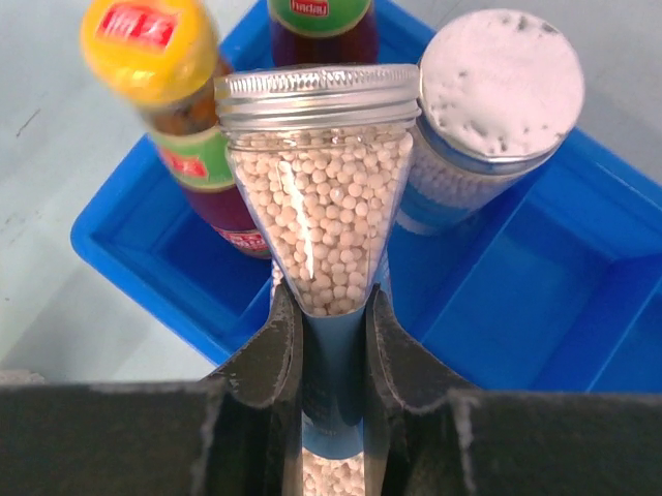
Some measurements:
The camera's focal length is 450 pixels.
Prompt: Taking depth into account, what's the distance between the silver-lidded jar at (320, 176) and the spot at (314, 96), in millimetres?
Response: 18 mm

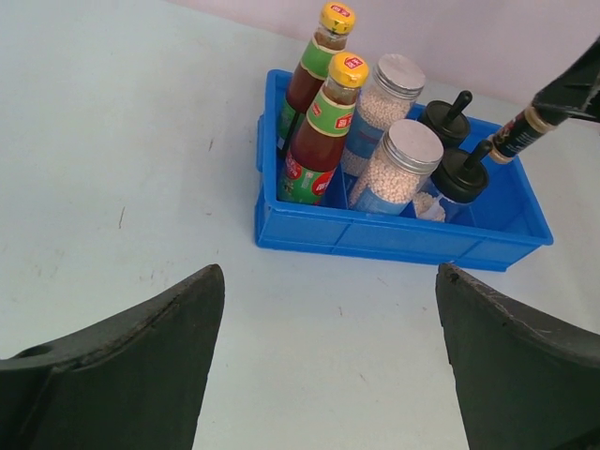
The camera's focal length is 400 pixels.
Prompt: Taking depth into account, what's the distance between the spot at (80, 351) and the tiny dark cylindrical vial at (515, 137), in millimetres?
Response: 459 mm

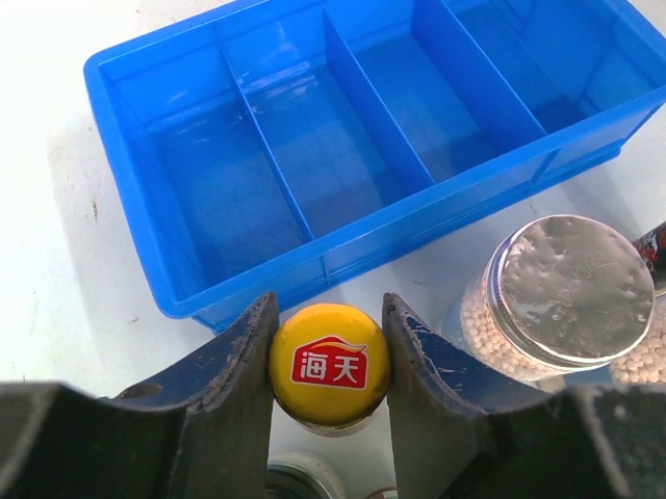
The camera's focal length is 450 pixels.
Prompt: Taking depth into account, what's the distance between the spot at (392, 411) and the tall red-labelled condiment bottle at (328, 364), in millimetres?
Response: 24 mm

